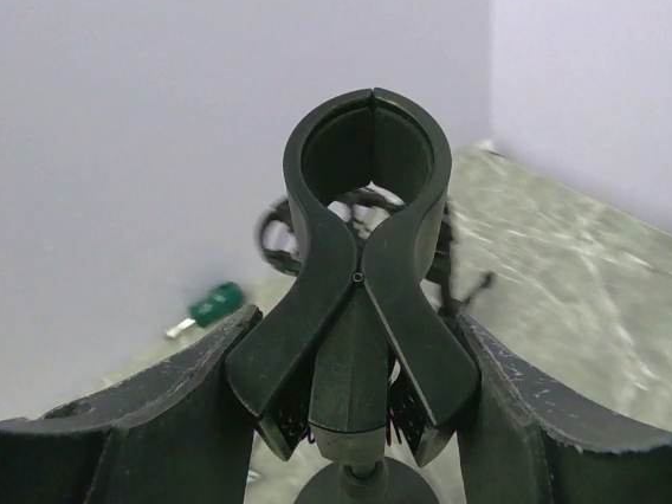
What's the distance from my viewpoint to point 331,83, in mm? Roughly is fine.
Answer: 558 millimetres
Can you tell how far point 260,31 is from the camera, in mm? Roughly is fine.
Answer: 487 millimetres
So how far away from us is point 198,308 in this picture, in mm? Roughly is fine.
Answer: 577 millimetres
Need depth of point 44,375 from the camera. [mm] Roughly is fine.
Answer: 524 millimetres
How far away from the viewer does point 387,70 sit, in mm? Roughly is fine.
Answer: 594 millimetres
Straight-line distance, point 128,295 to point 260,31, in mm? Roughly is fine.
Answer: 290 millimetres
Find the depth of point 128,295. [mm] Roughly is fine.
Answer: 536 millimetres
